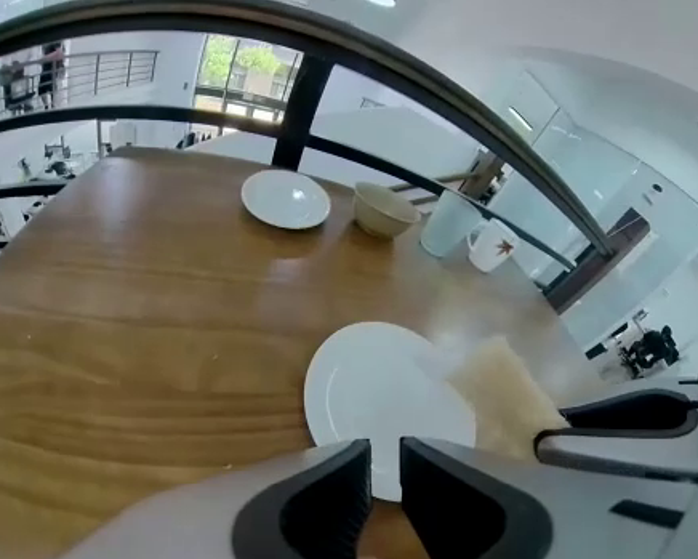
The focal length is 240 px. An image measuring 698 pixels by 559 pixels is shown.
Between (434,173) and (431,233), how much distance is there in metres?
1.96

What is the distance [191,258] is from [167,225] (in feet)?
0.22

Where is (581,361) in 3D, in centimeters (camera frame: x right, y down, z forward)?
(52.6, 16.3, 37.9)

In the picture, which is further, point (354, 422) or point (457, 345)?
point (457, 345)

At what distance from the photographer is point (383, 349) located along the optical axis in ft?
0.69

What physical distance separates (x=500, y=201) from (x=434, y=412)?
14.332 feet

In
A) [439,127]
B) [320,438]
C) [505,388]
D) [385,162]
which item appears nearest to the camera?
[505,388]

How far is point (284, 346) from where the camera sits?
189 mm

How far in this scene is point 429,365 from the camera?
0.21 m

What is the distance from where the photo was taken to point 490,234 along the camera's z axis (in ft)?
1.39

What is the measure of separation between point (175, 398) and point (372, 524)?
153 mm

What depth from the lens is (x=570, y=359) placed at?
361 mm

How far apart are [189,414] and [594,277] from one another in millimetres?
1741

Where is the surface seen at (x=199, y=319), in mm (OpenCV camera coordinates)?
(-120, 28, 181)

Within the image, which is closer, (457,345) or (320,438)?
(320,438)

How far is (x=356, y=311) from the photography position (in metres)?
0.25

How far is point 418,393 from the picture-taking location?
191 mm

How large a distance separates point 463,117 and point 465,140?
1835 mm

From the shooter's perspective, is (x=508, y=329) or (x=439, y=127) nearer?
(x=508, y=329)

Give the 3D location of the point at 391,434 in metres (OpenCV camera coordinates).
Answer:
(0.030, 0.115, 0.154)

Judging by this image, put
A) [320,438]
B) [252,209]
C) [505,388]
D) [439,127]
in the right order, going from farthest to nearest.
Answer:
1. [439,127]
2. [252,209]
3. [320,438]
4. [505,388]

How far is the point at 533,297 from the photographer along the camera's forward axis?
1.646 ft

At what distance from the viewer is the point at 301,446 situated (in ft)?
0.44
